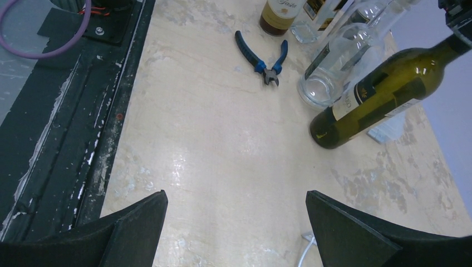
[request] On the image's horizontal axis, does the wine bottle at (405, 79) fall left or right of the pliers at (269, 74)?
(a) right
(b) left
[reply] a
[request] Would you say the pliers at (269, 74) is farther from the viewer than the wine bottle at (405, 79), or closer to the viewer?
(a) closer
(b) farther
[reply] b
